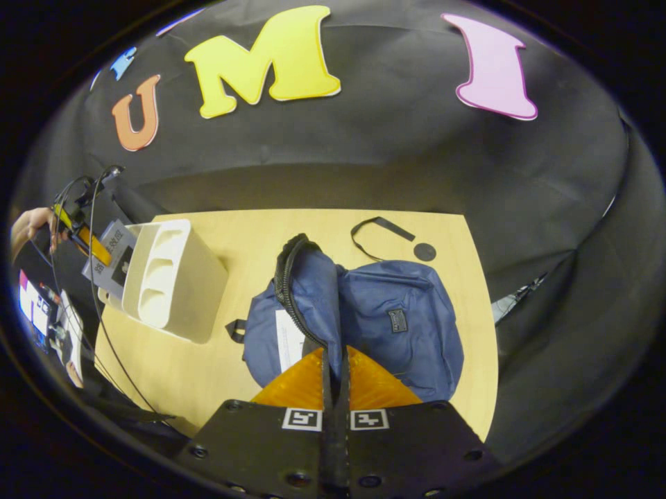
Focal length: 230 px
how far away is the spot at 363,179 from the camera in this shot
Use millimeters. Number only. -> 501
What is the distance between the camera and the schoolbag at 401,318 (millimeters)? Number only. -> 362
